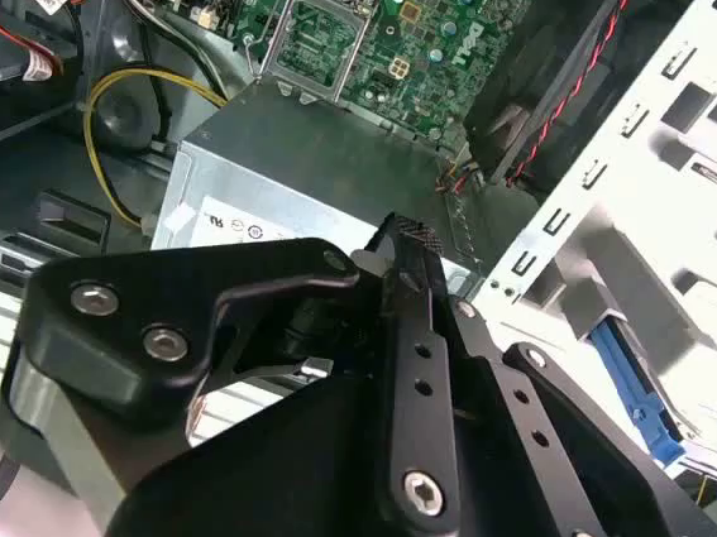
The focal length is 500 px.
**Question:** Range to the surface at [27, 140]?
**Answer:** 12.2 in.

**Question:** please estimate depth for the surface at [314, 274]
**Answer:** 4.3 in.

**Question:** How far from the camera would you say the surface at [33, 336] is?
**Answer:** 2.8 in.

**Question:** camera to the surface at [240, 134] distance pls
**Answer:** 9.2 in.

